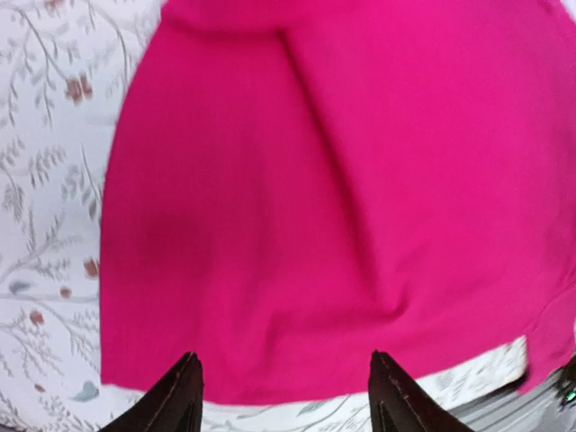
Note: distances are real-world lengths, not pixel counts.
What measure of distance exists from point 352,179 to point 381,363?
0.117m

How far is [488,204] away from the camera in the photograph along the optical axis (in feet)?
0.705

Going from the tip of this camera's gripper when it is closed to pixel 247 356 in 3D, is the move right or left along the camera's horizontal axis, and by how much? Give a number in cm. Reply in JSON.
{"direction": "left", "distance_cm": 2.3}

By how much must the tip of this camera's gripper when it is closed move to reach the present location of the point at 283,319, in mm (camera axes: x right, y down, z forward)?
(-1, 12, 82)

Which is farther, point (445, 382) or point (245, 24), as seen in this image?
point (445, 382)

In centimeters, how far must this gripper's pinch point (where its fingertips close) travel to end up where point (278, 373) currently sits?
9.7

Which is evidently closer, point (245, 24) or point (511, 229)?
point (245, 24)

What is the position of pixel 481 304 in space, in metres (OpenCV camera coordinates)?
(0.170, 0.080, 0.221)

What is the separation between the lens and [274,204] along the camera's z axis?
169 mm

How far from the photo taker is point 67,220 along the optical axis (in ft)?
0.470

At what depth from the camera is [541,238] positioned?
243mm

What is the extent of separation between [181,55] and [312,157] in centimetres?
9.7

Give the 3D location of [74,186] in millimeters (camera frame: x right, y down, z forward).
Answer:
(-118, -14, 143)

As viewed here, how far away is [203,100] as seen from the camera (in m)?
0.157

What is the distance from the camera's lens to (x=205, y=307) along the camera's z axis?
0.164m

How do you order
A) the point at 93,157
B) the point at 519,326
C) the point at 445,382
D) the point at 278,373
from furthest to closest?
the point at 519,326
the point at 445,382
the point at 278,373
the point at 93,157

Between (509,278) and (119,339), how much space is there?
31.8cm

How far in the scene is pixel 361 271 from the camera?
185 mm

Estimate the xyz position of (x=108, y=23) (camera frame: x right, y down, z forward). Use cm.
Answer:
(-10.7, -11.4, 14.1)

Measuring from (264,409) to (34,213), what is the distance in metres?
0.191

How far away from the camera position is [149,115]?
0.494 ft

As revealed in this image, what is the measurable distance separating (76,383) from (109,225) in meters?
0.112

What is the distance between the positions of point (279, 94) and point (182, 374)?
0.485 ft

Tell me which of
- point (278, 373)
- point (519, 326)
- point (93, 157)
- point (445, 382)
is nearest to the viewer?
point (93, 157)

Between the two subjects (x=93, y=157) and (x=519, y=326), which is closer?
(x=93, y=157)

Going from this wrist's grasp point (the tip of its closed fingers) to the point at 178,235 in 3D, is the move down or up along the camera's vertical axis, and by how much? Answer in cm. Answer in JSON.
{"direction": "up", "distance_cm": 3.9}

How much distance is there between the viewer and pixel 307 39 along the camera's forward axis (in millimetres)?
169
